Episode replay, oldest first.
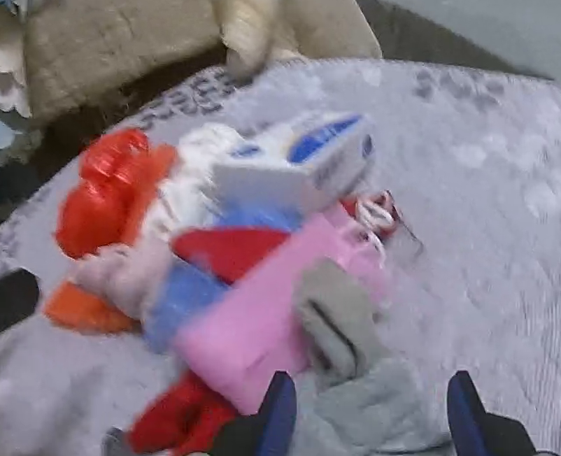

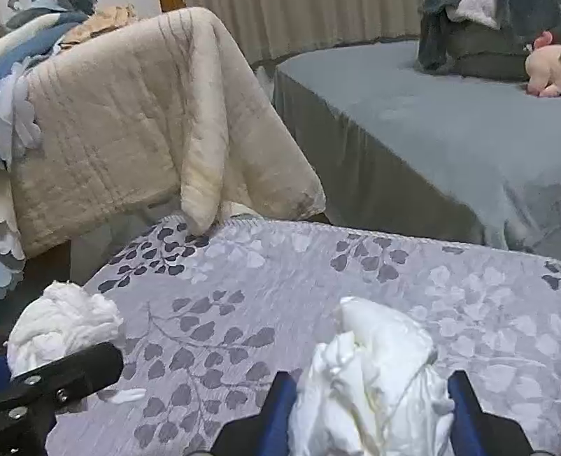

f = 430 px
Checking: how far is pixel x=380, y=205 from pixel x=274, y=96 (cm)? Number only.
133.0
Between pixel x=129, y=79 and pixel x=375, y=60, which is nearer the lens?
pixel x=129, y=79
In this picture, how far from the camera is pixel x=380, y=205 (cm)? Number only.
102.3
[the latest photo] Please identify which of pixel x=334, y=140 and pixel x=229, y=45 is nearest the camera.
pixel x=229, y=45
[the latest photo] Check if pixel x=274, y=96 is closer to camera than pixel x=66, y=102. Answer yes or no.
No
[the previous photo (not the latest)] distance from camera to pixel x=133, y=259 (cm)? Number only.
20.4
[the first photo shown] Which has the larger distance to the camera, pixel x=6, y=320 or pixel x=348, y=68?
pixel x=348, y=68
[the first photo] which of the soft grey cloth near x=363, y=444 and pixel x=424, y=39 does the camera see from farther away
pixel x=424, y=39
